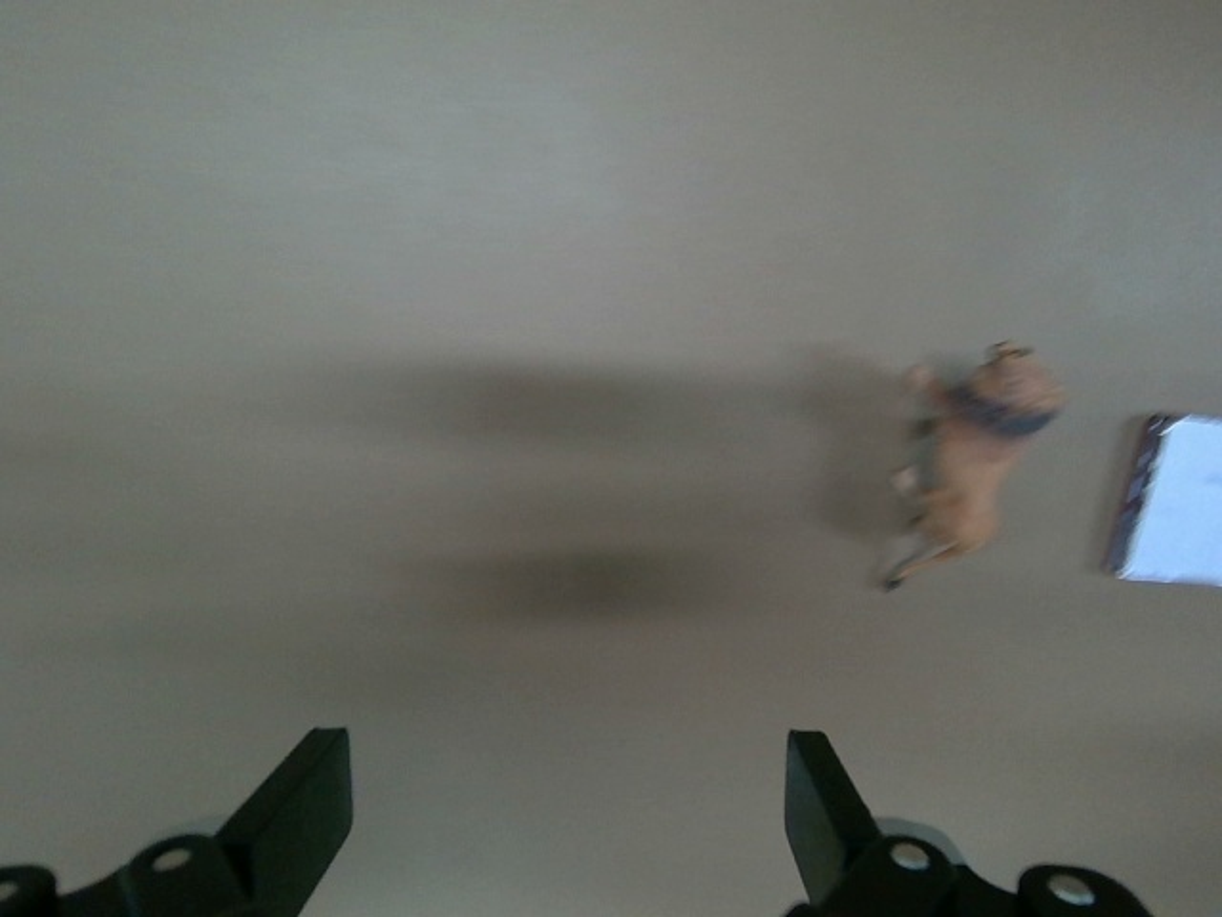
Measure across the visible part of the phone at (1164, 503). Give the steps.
Real size ~ 9.2 cm
Edges: (1159, 581), (1171, 413)
Size in the image = sqrt((1171 - 1159)**2 + (581 - 413)**2) = 168 px
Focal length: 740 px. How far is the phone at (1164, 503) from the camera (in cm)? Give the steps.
Distance = focal length * real size / size in the image = 740 * 9.2 / 168 = 40.5 cm
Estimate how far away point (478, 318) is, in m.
0.317
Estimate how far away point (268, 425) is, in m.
0.317
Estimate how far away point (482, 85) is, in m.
0.293
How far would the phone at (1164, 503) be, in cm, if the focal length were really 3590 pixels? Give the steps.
Distance = focal length * real size / size in the image = 3590 * 9.2 / 168 = 196.6 cm
